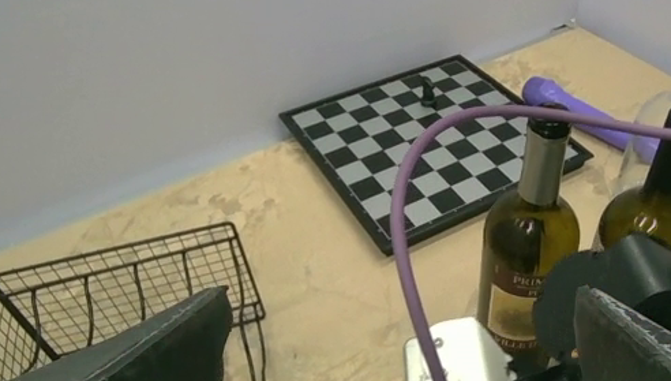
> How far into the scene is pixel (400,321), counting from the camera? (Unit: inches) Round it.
24 in
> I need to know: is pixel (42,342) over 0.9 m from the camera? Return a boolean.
false
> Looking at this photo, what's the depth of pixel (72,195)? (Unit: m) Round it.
0.79 m
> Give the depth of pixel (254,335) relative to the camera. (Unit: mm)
617 mm
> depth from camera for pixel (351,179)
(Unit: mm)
746 mm
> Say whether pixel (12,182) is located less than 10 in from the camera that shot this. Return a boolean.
false
